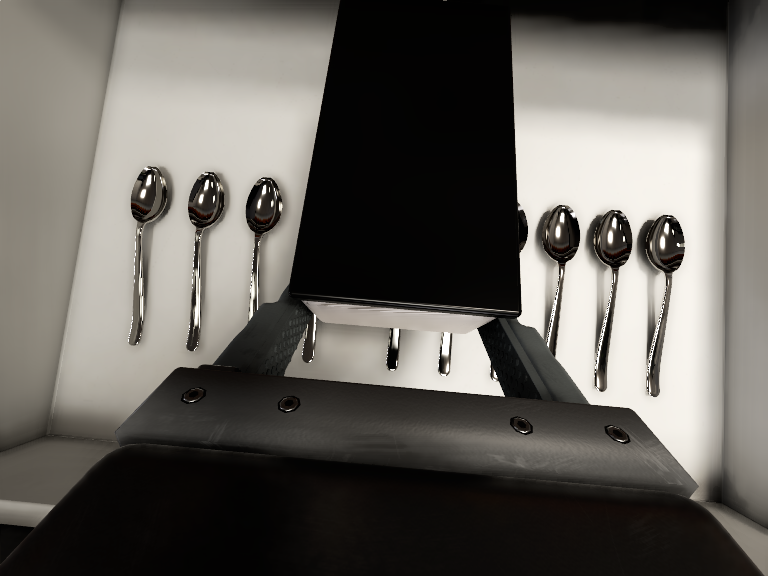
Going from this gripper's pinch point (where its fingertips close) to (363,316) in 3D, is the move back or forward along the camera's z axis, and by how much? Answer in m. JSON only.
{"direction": "back", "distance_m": 0.020}

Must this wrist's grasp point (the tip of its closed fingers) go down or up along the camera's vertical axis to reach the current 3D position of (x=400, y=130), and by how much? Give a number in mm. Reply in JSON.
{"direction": "up", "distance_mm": 76}

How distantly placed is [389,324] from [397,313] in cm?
2.8

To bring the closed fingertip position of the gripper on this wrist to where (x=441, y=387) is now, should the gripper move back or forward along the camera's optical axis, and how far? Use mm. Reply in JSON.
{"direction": "forward", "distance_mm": 79}

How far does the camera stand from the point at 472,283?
118 mm

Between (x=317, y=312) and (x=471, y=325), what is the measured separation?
70 mm

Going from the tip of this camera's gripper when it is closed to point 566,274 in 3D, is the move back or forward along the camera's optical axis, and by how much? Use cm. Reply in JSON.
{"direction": "forward", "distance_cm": 8.6}

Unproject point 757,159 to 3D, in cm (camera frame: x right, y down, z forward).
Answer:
(27.7, -9.5, 23.5)

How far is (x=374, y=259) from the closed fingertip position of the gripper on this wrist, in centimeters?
4.9

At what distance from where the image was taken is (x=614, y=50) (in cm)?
26.4

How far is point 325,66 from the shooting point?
0.26m

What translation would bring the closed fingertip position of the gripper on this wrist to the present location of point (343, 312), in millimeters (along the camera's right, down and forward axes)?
(-24, 3, -25)

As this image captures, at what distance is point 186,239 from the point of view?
0.25m

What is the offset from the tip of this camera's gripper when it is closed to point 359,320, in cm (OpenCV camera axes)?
(-1.9, 0.8, -0.9)

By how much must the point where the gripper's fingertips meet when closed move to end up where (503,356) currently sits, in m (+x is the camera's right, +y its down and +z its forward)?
(0.041, 0.020, -0.037)

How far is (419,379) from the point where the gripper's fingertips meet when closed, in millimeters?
104

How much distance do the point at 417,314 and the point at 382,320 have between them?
2.4cm

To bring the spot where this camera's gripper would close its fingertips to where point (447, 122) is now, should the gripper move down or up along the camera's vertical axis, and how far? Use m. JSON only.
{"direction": "up", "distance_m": 0.080}

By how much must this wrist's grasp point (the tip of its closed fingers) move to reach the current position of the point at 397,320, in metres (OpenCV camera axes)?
(0.000, 0.007, -0.017)

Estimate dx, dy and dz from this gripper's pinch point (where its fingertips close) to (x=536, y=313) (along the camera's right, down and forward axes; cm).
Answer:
(11.3, 1.2, 8.4)
